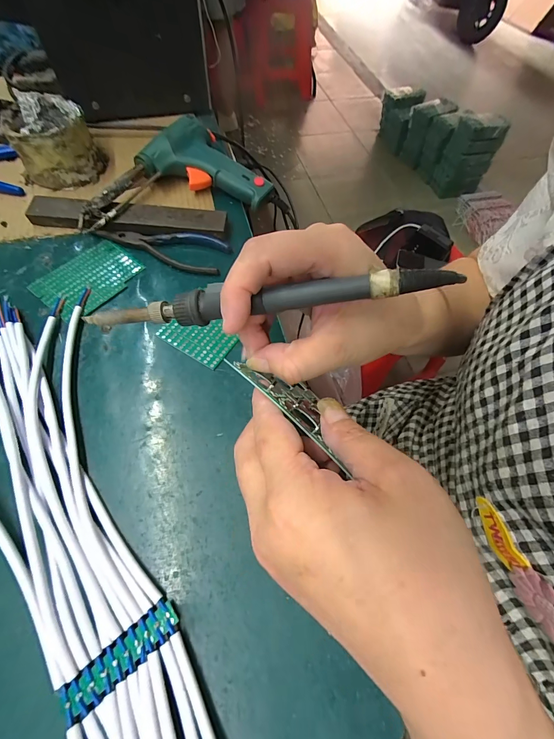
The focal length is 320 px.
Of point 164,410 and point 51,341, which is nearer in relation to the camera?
point 164,410

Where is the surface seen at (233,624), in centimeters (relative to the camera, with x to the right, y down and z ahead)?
(-2.7, 16.1, 20.6)

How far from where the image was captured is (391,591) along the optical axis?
0.101 m

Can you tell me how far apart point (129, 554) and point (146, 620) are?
40 mm

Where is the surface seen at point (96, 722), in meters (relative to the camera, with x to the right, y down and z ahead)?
(-0.098, 0.192, 0.179)

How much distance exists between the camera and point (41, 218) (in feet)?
1.169

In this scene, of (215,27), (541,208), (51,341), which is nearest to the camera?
(541,208)

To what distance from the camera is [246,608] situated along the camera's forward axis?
21.0 cm

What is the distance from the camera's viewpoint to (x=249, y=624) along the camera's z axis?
0.207 m

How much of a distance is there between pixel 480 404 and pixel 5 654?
324 millimetres

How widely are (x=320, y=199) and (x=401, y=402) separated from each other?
1.654 meters

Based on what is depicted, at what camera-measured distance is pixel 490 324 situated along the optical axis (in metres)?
0.225

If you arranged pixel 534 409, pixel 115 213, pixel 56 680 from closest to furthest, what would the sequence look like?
pixel 534 409
pixel 56 680
pixel 115 213

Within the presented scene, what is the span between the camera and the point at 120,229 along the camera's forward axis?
355mm

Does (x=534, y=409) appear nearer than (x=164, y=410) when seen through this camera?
Yes

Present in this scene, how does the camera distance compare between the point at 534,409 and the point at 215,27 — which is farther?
the point at 215,27

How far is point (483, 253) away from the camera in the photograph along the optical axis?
0.985 feet

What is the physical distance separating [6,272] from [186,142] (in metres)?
0.241

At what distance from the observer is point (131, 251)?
0.352 metres

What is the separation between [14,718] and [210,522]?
140mm

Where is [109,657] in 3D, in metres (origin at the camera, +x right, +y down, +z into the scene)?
(-0.098, 0.169, 0.193)

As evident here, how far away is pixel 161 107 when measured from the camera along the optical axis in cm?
45.9

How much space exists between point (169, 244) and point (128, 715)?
373 mm
